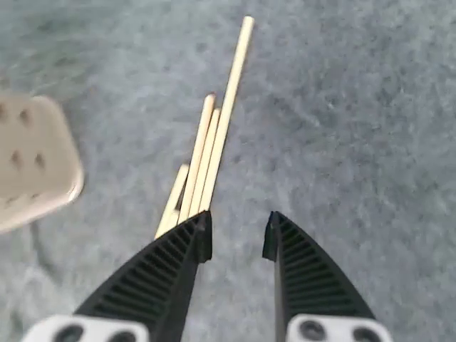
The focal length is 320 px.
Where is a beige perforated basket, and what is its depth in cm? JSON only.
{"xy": [41, 174], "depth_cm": 17.5}
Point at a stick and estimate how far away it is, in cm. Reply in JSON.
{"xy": [247, 24], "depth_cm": 18.2}
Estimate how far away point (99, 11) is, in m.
0.202
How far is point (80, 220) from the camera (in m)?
0.211
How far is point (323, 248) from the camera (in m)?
0.179
